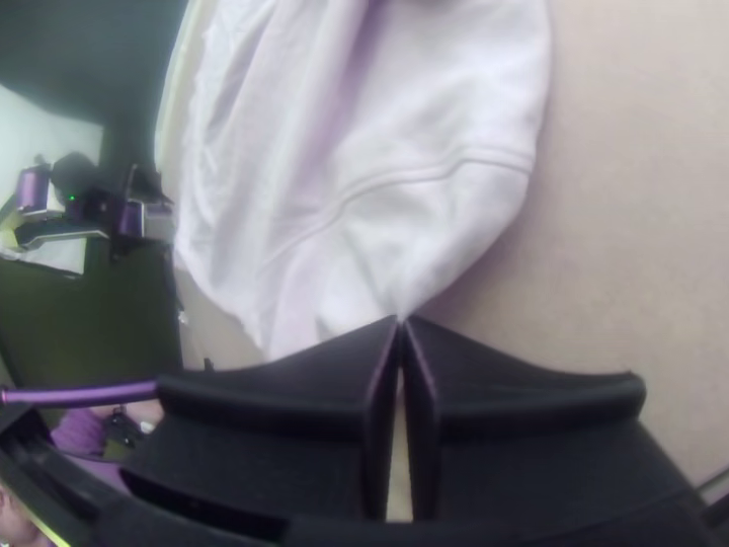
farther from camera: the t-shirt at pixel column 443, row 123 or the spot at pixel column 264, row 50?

the spot at pixel column 264, row 50

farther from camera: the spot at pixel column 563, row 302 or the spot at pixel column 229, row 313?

the spot at pixel column 229, row 313

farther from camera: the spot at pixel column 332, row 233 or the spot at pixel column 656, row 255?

the spot at pixel column 332, row 233

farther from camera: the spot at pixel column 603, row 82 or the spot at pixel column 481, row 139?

the spot at pixel column 481, row 139

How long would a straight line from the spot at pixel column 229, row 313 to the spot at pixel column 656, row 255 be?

~0.301 m

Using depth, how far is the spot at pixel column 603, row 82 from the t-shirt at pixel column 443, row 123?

~0.056 m

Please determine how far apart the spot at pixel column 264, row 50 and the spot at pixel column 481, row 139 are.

~0.174 m

